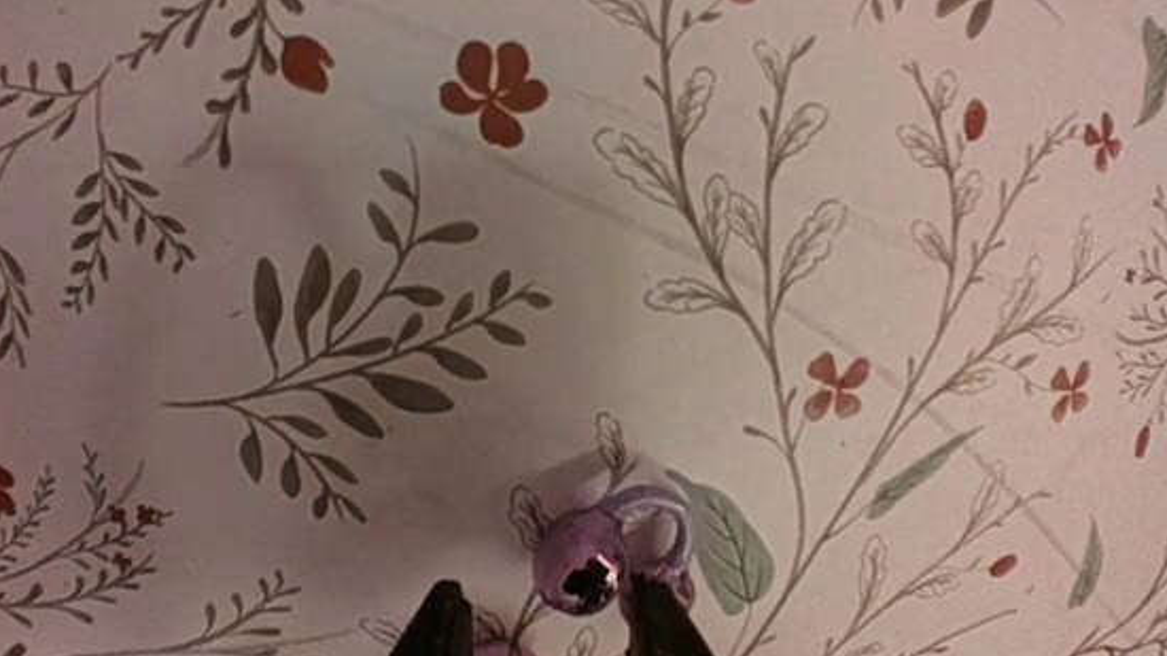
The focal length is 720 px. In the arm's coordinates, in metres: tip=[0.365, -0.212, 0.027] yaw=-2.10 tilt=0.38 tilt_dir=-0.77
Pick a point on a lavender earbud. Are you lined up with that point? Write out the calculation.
Lavender earbud: at (582, 561)
Where the gripper would land: (538, 531)
Offset right in the picture ≈ 0.007 m
Offset up in the picture ≈ -0.004 m
Picture right, in the arm's axes = (cos(yaw), sin(yaw)) = (cos(-2.10), sin(-2.10)) = (-0.505, -0.863)
Picture up, in the arm's axes = (-sin(yaw), cos(yaw)) = (0.863, -0.505)
Move = offset right × picture right + offset up × picture up = 0.007 × (-0.505, -0.863) + (-0.004) × (0.863, -0.505) = (-0.007, -0.004) m
Goal = tip + move = (0.365, -0.212) + (-0.007, -0.004) = (0.358, -0.216) m
Distance to move = √((-0.007)² + (-0.004)²) = 0.008 m
Lined up (within 0.02 m)? 0.008 < 0.02, so yes
